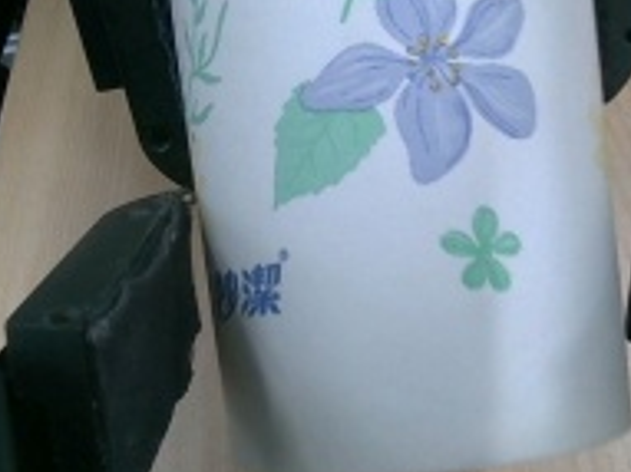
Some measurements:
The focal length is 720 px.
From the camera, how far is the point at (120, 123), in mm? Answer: 263 mm
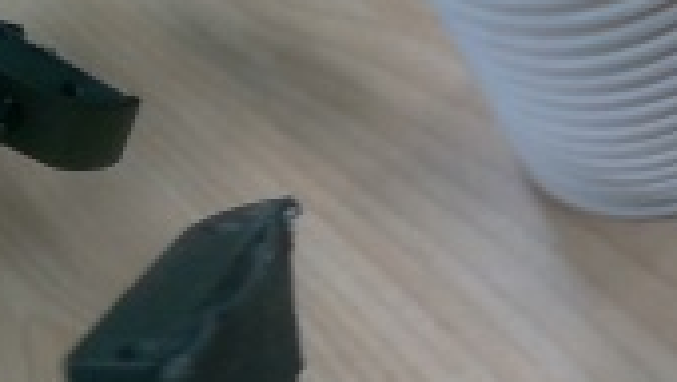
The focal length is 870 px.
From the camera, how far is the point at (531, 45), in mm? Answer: 142 mm
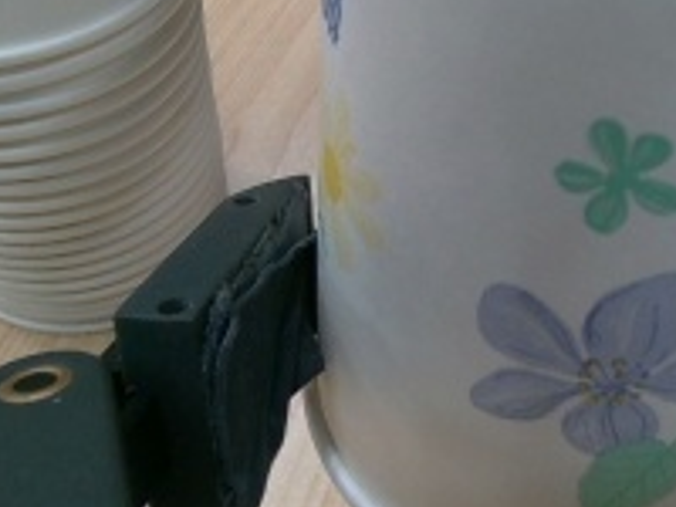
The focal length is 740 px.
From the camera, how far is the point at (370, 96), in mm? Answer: 62 mm
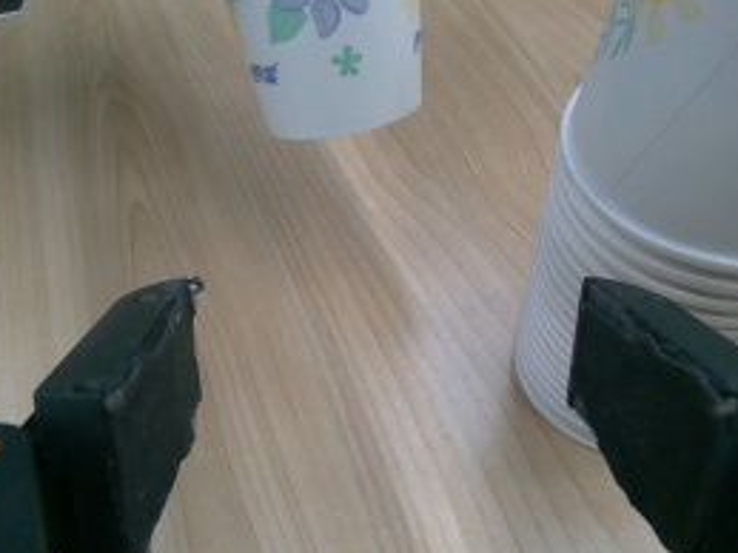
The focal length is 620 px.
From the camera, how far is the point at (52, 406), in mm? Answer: 65 mm
